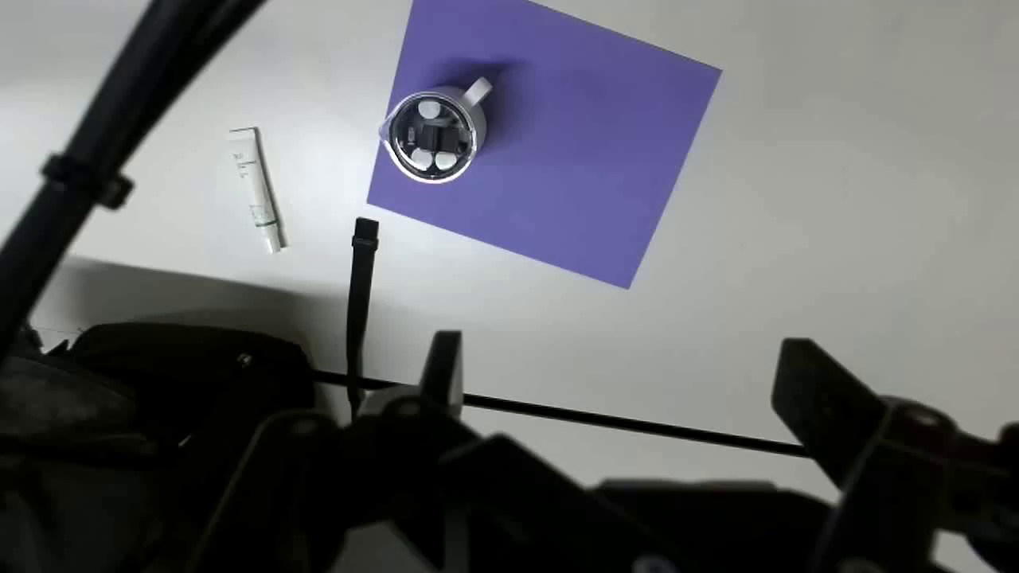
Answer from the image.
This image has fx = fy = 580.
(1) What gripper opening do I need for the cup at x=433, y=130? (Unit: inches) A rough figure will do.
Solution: Close to 4 in.
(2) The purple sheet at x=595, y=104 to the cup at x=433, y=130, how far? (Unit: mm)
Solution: 185 mm
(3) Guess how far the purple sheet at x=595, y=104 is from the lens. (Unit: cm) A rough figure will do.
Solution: It's 62 cm away.
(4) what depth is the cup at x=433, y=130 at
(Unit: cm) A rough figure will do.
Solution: Its depth is about 55 cm.
